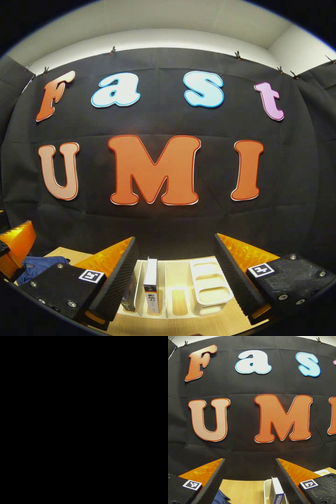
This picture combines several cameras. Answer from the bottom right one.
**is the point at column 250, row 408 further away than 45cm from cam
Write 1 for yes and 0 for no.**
1

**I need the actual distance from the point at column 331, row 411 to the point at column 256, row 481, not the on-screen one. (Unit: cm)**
84.3cm

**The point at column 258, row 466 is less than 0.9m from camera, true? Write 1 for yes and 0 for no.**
1

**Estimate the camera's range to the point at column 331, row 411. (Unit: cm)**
62.7cm

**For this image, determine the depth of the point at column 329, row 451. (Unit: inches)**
26.3in

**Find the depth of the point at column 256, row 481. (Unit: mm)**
704mm

